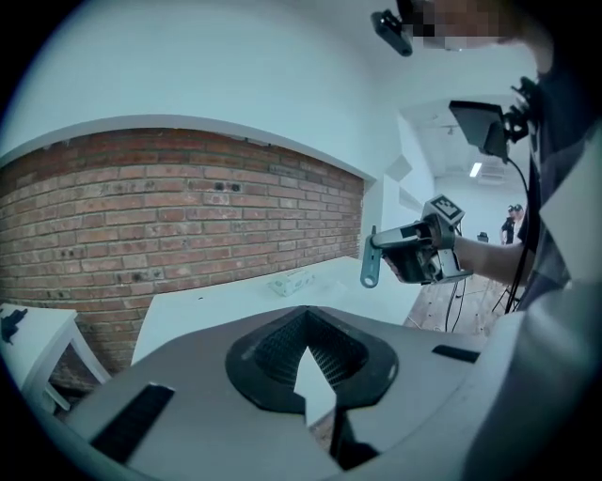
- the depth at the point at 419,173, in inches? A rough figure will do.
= 84
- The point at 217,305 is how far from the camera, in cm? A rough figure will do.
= 42
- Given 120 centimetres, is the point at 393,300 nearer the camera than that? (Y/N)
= Y
